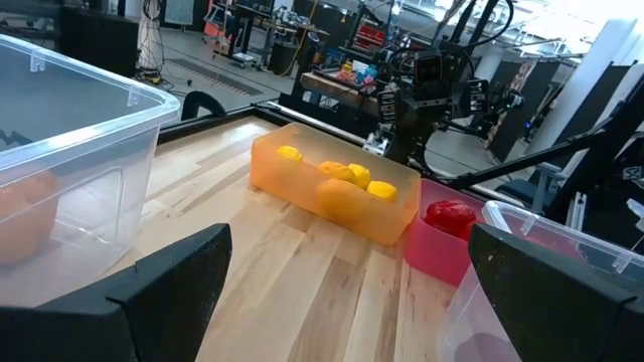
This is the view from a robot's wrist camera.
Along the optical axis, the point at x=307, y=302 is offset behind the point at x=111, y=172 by 95 millimetres.
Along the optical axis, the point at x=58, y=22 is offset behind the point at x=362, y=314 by 1955 millimetres.
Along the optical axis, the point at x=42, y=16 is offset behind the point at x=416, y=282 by 1789 millimetres.
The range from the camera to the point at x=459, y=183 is 731 millimetres.
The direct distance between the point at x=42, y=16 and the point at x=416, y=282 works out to 2984 millimetres.
